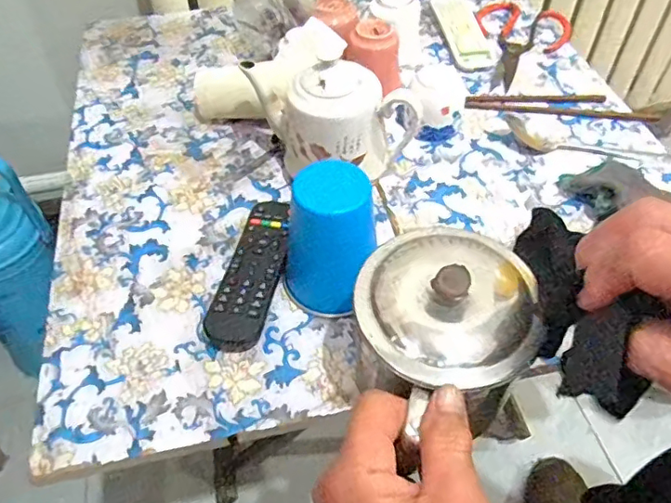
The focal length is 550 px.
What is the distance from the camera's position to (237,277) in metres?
0.44

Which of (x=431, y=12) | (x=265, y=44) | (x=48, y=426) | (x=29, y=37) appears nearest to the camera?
(x=48, y=426)

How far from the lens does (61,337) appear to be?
1.419ft

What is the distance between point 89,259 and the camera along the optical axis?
0.48m

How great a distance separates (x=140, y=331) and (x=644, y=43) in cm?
107.7

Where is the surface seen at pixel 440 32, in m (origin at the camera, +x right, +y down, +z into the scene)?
(0.133, -0.277, 0.697)

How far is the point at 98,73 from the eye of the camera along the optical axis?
0.66 meters

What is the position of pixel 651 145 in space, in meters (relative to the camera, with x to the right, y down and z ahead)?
(0.324, -0.109, 0.568)

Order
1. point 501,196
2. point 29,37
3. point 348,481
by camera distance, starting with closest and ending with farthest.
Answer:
1. point 348,481
2. point 501,196
3. point 29,37

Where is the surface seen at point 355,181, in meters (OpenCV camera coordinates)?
(0.014, -0.050, 0.392)

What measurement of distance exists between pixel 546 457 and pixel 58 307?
744mm

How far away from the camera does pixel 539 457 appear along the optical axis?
86.4 centimetres

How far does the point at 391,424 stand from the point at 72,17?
35.39 inches

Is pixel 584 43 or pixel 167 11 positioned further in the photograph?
pixel 584 43

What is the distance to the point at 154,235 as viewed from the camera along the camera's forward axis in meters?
0.50

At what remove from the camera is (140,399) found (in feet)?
1.31

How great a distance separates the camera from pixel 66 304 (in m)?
0.45

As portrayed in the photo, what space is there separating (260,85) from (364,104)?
10.4 cm

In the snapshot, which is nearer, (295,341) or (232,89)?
(295,341)

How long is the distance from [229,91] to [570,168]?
350 millimetres

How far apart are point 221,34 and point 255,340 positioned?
0.46 m

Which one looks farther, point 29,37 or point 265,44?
point 29,37

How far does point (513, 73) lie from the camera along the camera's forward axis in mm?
645
